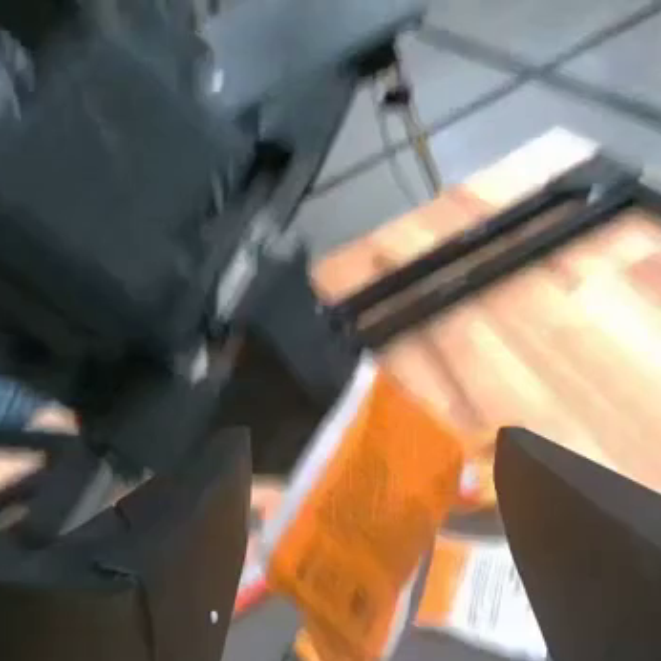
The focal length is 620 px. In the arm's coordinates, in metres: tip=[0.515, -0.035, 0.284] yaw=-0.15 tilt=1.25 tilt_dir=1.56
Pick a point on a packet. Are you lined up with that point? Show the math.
Packet: at (346, 541)
Spot straight below the gripper: below the image
Error right in the image: about -0.018 m
Error up in the image: about 0.004 m
Image right, in the arm's axes = (cos(yaw), sin(yaw)) = (cos(-0.15), sin(-0.15)) = (0.989, -0.149)
Image up, in the arm's axes = (-sin(yaw), cos(yaw)) = (0.149, 0.989)
Move = error right * image right + error up * image up = -0.018 * (0.989, -0.149) + 0.004 * (0.149, 0.989) = (-0.017, 0.007) m
New position = tip + move = (0.515, -0.035) + (-0.017, 0.007) = (0.498, -0.028) m
Length of the move = sqrt((-0.017)^2 + 0.007^2) = 0.018 m
Lined up (within 0.02 m)? 0.018 < 0.02, so yes
